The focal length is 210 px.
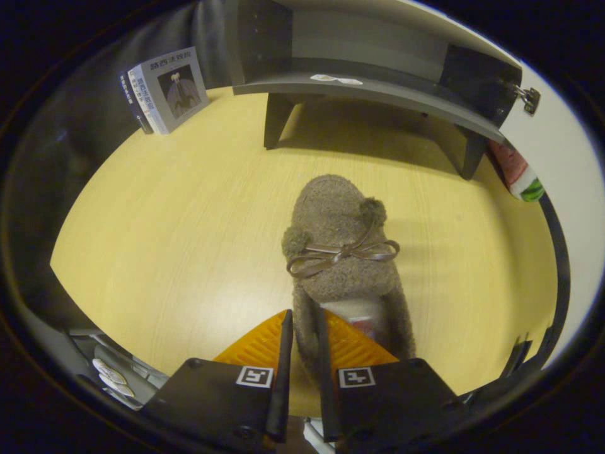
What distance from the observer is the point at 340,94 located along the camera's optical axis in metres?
0.16

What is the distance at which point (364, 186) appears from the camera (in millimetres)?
242

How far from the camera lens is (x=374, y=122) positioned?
0.33m

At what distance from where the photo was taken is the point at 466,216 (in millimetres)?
227

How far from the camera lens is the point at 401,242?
0.671ft

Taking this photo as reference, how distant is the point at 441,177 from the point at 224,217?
0.32 meters

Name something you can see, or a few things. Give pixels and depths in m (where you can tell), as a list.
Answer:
- yellow wooden table (175, 239): 0.201 m
- dark grey shoe cabinet (370, 88): 0.157 m
- metal hinge (528, 98)
- fuzzy brown slipper (339, 252): 0.126 m

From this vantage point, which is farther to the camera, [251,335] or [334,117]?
[334,117]

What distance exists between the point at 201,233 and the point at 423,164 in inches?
13.13

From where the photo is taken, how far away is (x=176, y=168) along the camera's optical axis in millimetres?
261

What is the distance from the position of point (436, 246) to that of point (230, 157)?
0.30 m

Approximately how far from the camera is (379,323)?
0.12 metres

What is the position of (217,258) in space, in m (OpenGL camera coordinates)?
(-0.085, -0.035, -0.191)

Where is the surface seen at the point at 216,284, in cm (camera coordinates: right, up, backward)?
(-8.3, -6.2, -17.8)

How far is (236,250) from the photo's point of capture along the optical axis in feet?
0.64

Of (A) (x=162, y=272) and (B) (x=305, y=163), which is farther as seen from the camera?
(B) (x=305, y=163)

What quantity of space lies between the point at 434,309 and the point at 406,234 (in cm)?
10.0
